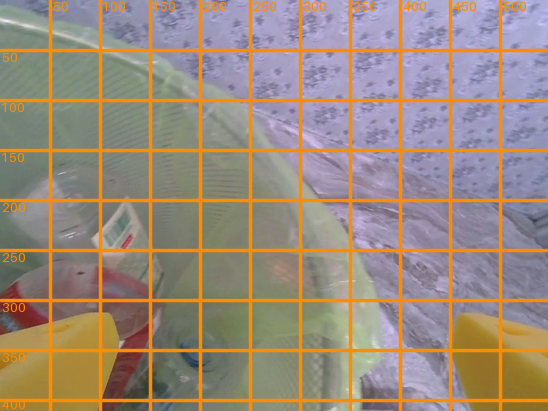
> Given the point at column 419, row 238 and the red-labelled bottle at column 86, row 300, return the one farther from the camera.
point at column 419, row 238
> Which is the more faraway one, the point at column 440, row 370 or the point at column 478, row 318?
point at column 440, row 370
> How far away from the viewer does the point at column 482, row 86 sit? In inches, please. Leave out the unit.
21.4
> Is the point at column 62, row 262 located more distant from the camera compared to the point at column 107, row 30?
No
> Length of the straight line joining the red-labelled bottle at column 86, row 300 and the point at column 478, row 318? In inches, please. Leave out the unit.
6.9
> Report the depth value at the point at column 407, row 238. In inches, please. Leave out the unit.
23.8
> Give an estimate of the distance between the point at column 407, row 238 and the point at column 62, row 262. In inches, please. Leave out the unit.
21.5
